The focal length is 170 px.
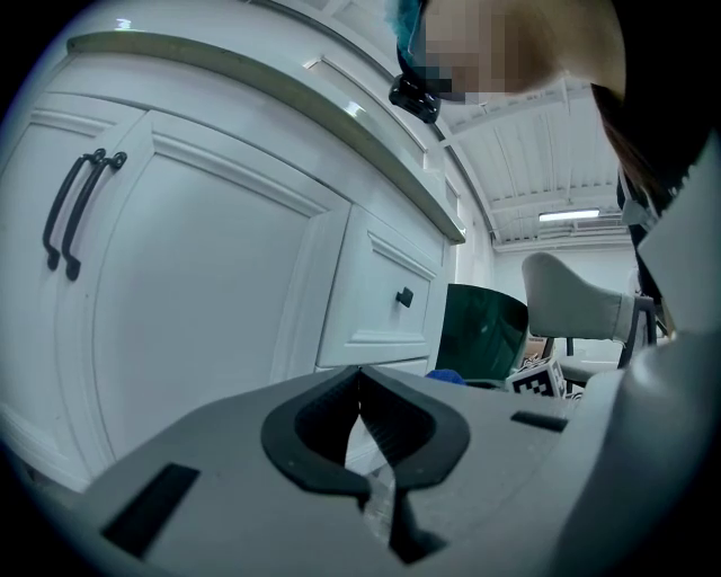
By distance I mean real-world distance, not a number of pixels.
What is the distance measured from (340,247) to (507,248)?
4560mm

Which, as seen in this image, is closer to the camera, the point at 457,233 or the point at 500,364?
the point at 457,233

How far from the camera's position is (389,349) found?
0.280 meters

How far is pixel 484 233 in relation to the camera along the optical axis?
2.787 m

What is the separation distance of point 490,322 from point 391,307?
0.611m

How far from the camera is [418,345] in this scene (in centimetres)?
34.1

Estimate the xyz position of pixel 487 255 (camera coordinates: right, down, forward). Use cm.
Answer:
(249.8, -60.3, 281.5)

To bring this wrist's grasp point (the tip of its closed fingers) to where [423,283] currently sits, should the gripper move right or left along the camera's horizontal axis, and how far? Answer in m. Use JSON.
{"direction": "right", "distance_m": 0.132}

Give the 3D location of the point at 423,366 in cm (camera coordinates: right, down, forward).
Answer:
(14.9, 18.7, 35.8)

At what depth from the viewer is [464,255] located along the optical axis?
2.194 meters

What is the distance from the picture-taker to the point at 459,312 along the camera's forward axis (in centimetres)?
68.9

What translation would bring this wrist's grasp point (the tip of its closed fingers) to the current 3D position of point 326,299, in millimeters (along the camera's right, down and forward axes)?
(-48, -37, 95)

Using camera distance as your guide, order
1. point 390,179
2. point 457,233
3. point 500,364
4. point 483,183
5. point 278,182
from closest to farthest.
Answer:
1. point 278,182
2. point 390,179
3. point 457,233
4. point 500,364
5. point 483,183

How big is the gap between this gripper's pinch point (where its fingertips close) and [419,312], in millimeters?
268

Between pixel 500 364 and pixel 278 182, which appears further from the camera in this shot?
pixel 500 364

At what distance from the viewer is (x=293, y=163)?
0.175 m

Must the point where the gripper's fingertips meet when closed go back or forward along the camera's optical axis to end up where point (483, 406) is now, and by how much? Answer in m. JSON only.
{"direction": "back", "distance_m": 0.057}

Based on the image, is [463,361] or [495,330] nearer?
[495,330]

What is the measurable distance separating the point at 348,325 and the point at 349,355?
0.044 metres

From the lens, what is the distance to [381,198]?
0.270 metres

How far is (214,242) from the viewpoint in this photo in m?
0.133

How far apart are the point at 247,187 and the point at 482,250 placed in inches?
139.00

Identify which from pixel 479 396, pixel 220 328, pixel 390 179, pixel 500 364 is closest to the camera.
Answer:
pixel 479 396

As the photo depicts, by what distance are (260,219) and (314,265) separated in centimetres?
8.0

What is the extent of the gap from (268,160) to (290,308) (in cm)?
17.3

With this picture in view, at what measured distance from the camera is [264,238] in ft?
0.538

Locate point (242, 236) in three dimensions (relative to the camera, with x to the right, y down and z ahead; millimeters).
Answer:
(-118, -51, 150)
